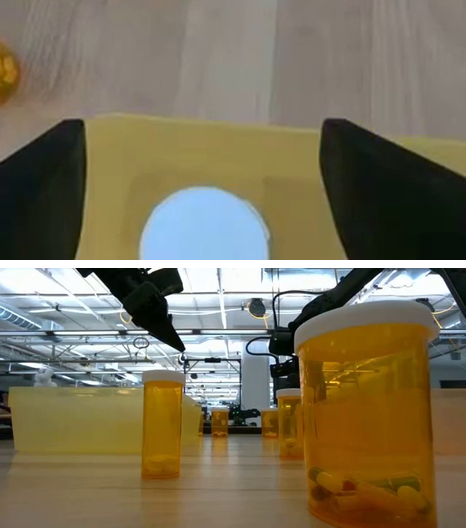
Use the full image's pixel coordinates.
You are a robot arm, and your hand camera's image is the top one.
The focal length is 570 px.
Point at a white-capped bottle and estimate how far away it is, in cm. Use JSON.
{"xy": [205, 250], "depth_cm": 19.3}
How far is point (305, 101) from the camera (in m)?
0.274
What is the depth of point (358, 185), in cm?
9.1
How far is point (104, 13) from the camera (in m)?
0.317
